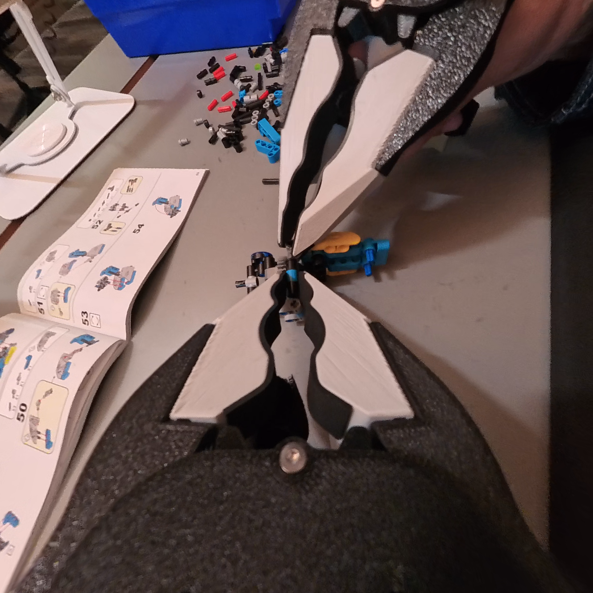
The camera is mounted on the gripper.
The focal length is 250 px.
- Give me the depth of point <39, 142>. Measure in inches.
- 13.1 in
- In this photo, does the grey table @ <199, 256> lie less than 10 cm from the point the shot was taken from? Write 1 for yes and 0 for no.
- 0
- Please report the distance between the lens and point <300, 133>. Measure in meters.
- 0.130 m
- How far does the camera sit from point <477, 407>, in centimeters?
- 13.8 cm
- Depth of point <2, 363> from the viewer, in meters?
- 0.189 m
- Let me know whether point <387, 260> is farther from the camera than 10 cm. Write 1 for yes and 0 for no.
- 1
